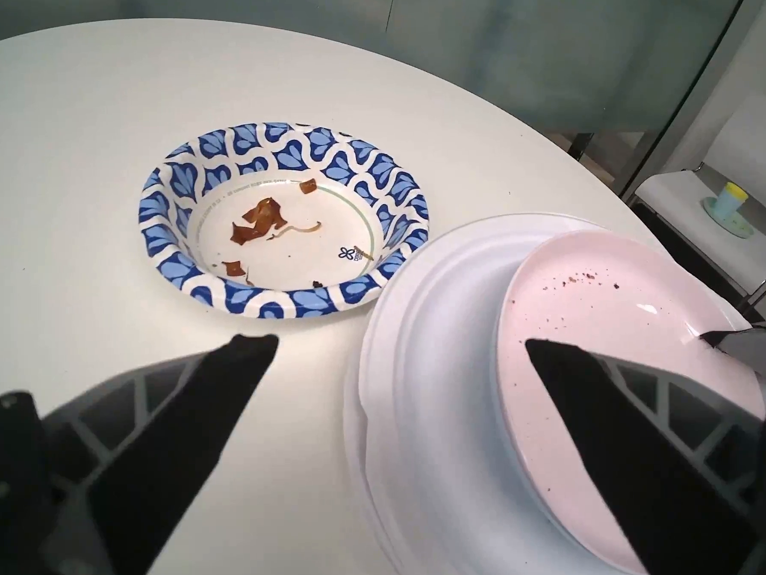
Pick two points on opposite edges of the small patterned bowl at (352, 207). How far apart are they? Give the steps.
Physical size ~ 17.4 cm
Edge pixels: (138, 220), (428, 220)
Size in pixels = 428 - 138 = 290 px
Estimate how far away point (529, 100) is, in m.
1.14
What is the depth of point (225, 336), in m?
0.23
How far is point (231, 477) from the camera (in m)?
0.18
